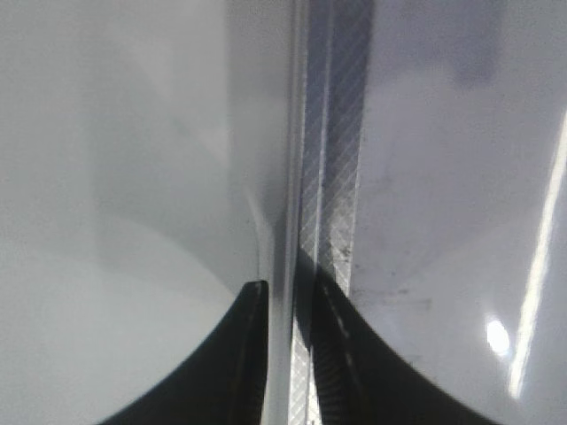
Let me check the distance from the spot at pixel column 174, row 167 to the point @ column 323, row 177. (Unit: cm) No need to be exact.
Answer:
approx. 4cm
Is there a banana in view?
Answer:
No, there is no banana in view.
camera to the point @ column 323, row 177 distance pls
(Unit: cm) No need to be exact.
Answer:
approx. 11cm
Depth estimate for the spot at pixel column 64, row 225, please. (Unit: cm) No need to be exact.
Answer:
approx. 11cm
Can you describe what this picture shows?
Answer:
It is a close-up of smooth grey surfaces with a pale strip and a darker textured band running down between them, and dark gripper tips at the bottom.
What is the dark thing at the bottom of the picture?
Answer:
It looks like the two dark tips of the gripper holding the camera.
